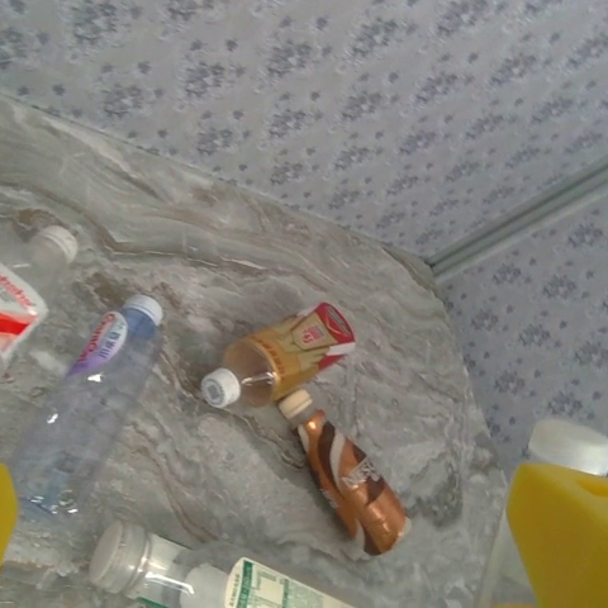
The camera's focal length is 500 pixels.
Q1. Give the lateral move that would center the gripper on the brown bottle near (270, 361).
A1. 1.0 cm to the right

Q2. What is the current distance between the fingertips and the white bottle cap near (219, 385)?
A2. 32.4 cm

Q3. How far to go forward till I'm level with the brown bottle near (270, 361)?
A3. 30.1 cm

